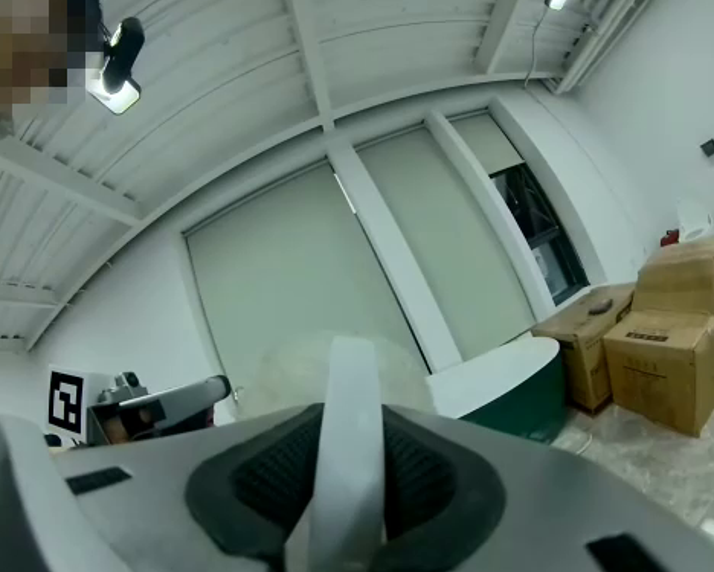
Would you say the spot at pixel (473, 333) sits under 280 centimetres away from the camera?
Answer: Yes.
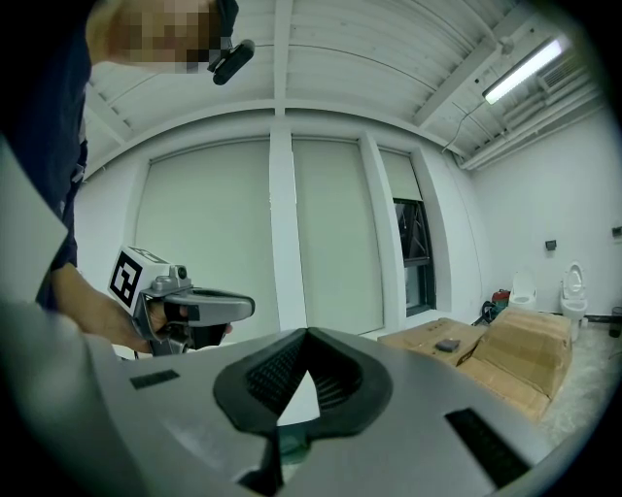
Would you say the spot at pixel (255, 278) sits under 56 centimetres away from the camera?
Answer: No.
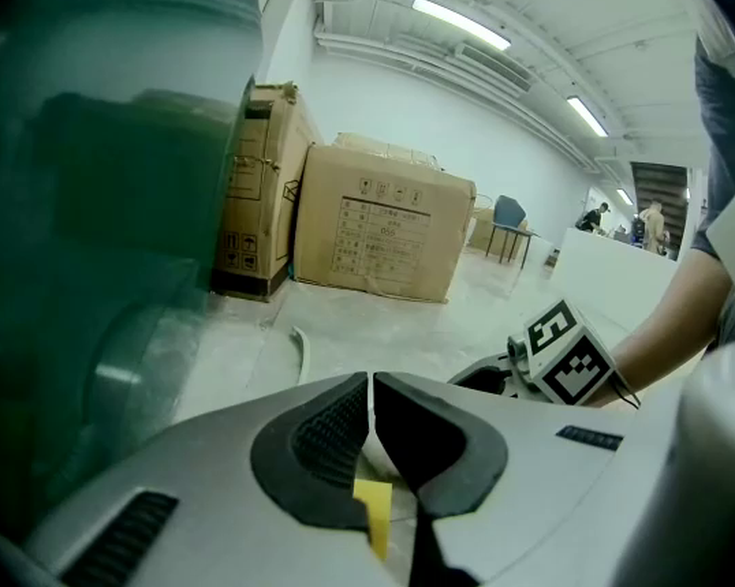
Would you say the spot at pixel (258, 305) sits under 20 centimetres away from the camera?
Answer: No.
